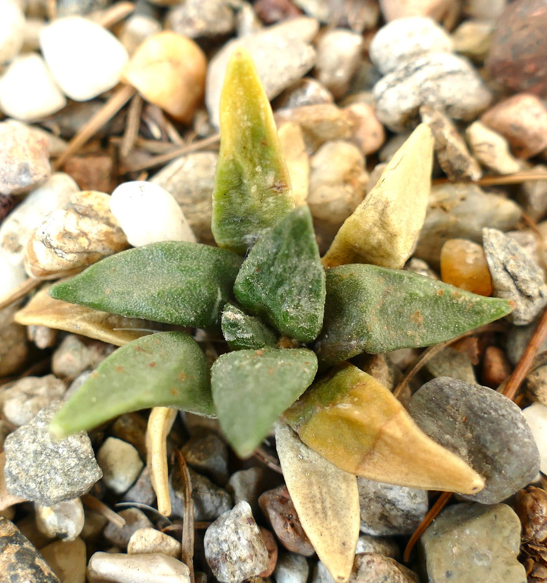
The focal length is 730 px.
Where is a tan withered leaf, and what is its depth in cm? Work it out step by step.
Position in the image: (375, 435)
Endpoints: (303, 396), (476, 491)
Size in the image = sqrt((476 - 303)**2 + (491 - 396)**2) = 197 px
True size ~ 2.3 cm
Depth = focal length * true size / size in the image = 730 * 2.3 / 197 = 8.5 cm
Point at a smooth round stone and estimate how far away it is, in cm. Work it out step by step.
Position in the image: (430, 89)
Endpoints: (376, 99), (483, 83)
Size in the image = sqrt((483 - 376)**2 + (99 - 83)**2) = 108 px
True size ~ 1.8 cm
Depth = focal length * true size / size in the image = 730 * 1.8 / 108 = 12.2 cm
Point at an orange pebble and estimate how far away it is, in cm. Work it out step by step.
Position in the image: (465, 266)
Endpoints: (445, 242), (489, 295)
Size in the image = sqrt((489 - 445)**2 + (295 - 242)**2) = 69 px
True size ~ 1.0 cm
Depth = focal length * true size / size in the image = 730 * 1.0 / 69 = 10.6 cm
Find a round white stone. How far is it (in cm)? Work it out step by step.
Position in the image: (82, 57)
Endpoints: (47, 25), (113, 85)
Size in the image = sqrt((113 - 47)**2 + (85 - 25)**2) = 89 px
True size ~ 1.5 cm
Depth = focal length * true size / size in the image = 730 * 1.5 / 89 = 12.3 cm
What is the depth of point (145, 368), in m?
0.084
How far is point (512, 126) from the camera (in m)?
0.120
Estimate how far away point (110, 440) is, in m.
0.106
